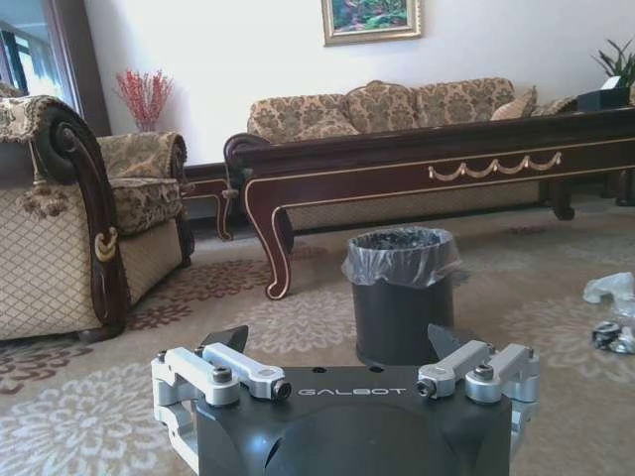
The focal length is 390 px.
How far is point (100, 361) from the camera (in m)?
0.989
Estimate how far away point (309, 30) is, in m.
3.077
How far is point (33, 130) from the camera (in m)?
0.851
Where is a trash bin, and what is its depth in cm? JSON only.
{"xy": [398, 268], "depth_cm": 73.7}
